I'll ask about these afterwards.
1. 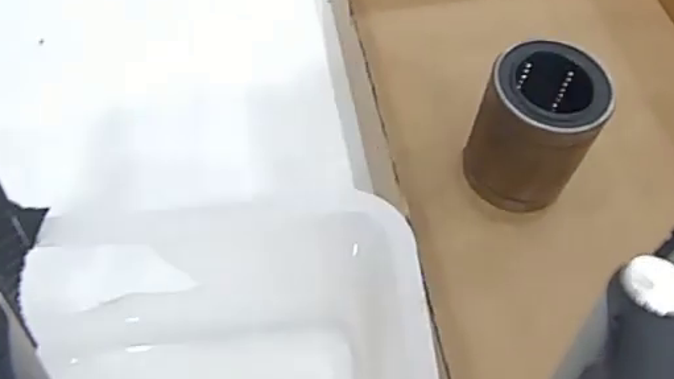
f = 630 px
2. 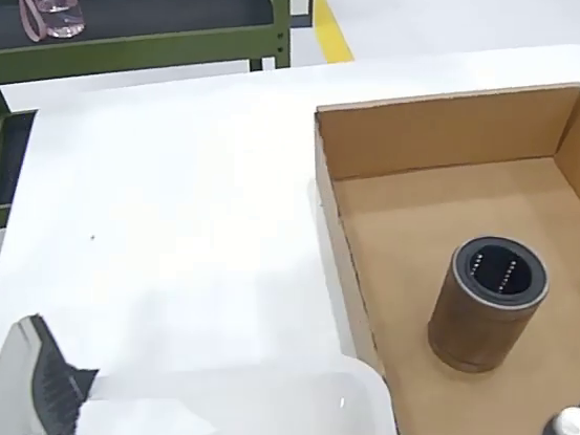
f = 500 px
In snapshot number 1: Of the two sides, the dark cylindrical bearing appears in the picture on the right.
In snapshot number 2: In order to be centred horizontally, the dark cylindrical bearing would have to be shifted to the left.
